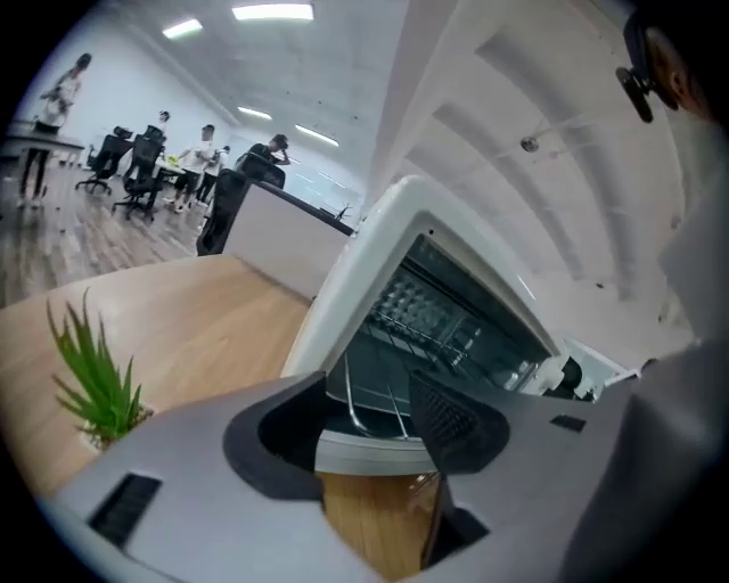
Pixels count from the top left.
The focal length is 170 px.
**Judging by depth only, is the point at (475,391) nearer to the viewer than the point at (333,229)?
(1) No (2) Yes**
(2)

**Judging by depth only, is the point at (251,186) nearer to the viewer than the point at (441,165)?
(1) Yes (2) No**
(1)

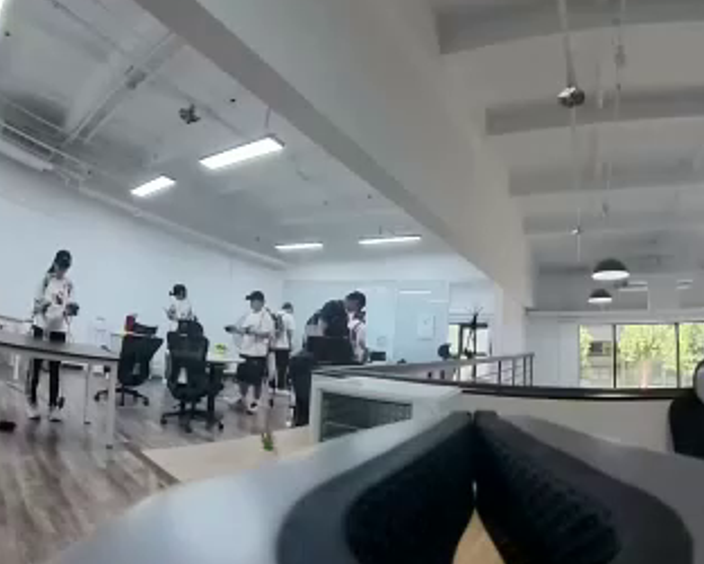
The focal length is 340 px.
**Judging by depth only, is the point at (382,224) nearer to the viewer than the point at (470,116)?
(1) No (2) Yes**
(1)

**Judging by depth only, is the point at (190,93) nearer to the viewer than the point at (646,50)?
(1) No (2) Yes**
(1)

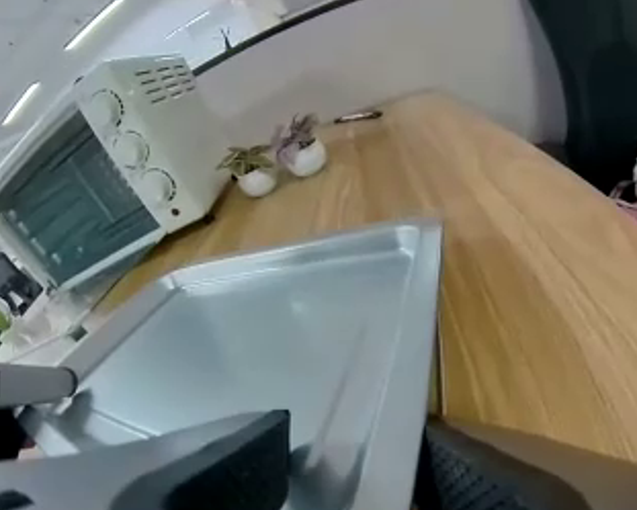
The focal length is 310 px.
**Judging by depth only, is the point at (341,351) nearer to the viewer than the tray @ (255,328)?
(1) No (2) Yes**
(2)

**Judging by depth only, is the point at (470,224) nearer to the viewer than the point at (576,400)?
(1) No (2) Yes**
(1)

